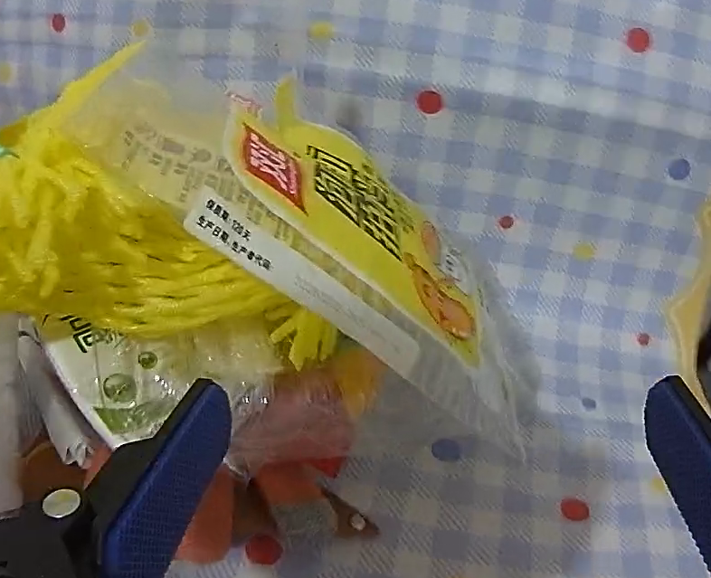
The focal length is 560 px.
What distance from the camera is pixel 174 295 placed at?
14.7 centimetres

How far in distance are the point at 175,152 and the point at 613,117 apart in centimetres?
25.5

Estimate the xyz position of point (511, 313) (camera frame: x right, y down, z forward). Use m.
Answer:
(0.102, 0.017, 0.356)

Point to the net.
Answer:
(69, 252)

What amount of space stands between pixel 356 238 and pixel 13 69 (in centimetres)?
31.8

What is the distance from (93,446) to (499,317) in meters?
0.257

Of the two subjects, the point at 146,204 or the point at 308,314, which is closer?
the point at 146,204

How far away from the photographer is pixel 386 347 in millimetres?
160

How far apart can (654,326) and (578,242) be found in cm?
8.3

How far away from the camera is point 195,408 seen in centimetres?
10.0

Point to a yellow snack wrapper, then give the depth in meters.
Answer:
(360, 242), 0.168 meters

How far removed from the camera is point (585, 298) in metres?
0.347

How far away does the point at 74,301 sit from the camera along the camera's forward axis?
0.139m

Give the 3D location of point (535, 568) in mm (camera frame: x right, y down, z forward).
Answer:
(76, 128, 220)

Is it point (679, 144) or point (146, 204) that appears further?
point (679, 144)

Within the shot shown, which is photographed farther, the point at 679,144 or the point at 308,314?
the point at 679,144

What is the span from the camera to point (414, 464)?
0.263 metres

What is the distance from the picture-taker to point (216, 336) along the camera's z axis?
18.0cm

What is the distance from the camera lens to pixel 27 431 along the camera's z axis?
0.644 ft
